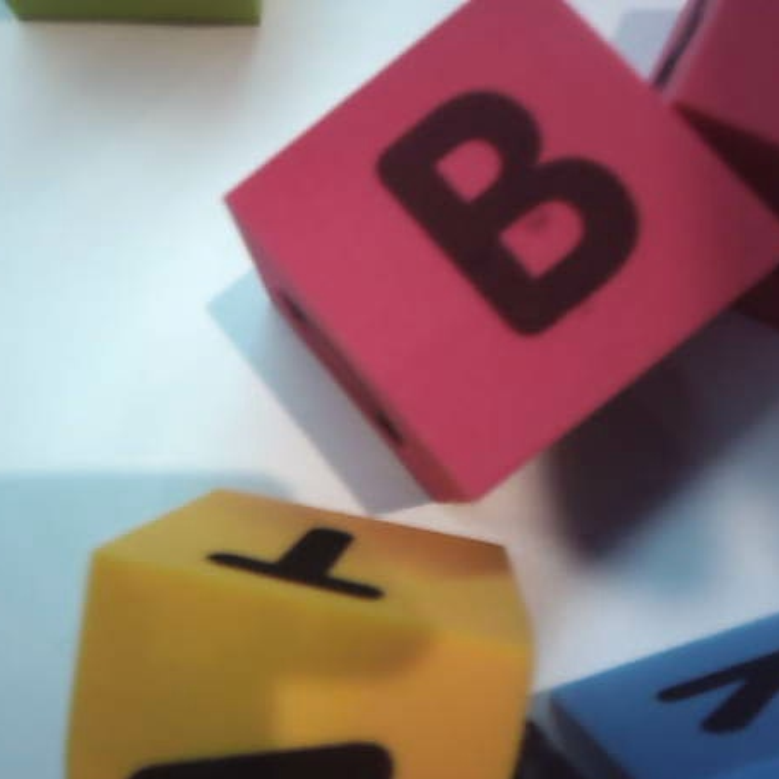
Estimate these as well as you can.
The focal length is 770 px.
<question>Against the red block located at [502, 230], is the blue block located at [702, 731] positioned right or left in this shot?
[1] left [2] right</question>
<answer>[2] right</answer>
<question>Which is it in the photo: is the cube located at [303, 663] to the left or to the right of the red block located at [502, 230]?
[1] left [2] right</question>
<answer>[1] left</answer>
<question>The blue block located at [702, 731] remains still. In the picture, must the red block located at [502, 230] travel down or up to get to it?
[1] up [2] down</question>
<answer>[2] down</answer>
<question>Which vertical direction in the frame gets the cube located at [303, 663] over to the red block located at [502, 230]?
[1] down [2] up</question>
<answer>[2] up</answer>
